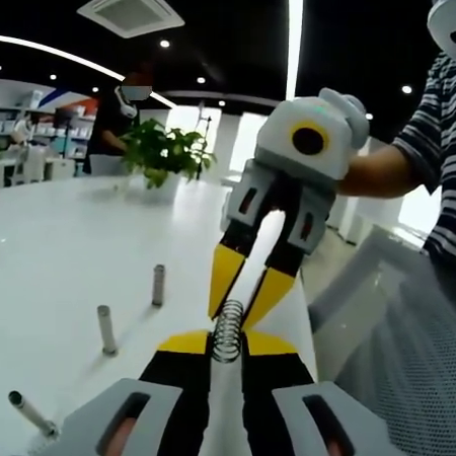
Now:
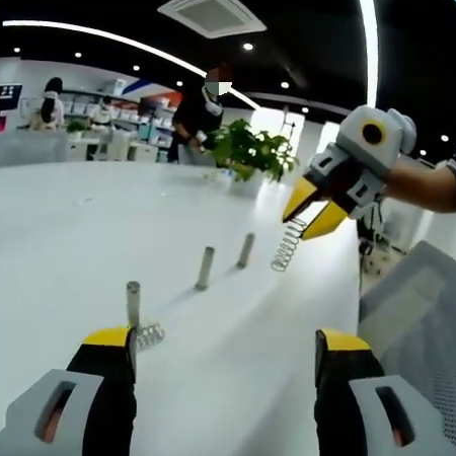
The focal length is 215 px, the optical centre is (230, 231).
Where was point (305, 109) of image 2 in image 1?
[222, 103]
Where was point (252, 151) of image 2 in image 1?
[164, 152]
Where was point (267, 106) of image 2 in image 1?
[182, 104]
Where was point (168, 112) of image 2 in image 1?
[85, 122]
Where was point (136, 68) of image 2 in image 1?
[53, 77]
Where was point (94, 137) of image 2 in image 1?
[11, 157]
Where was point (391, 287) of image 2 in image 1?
[344, 288]
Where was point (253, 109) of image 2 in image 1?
[169, 109]
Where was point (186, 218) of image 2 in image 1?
[93, 245]
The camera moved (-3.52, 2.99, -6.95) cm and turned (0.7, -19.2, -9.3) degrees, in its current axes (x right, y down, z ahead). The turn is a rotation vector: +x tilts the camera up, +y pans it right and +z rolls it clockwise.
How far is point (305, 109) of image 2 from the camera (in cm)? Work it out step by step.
In image 1: (222, 103)
Lens distortion: too large to triangulate
Estimated depth ≈ 441.2 cm
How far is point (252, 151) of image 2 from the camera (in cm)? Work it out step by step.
In image 1: (164, 152)
Lens distortion: too large to triangulate
Estimated depth ≈ 85.0 cm
